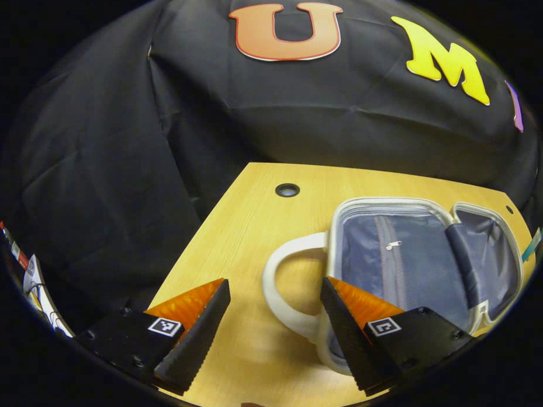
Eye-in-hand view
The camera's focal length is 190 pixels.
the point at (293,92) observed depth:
335 mm
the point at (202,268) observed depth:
211 mm
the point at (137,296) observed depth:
382 mm
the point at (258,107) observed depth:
372 mm
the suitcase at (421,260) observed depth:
160 mm
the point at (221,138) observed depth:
441 mm
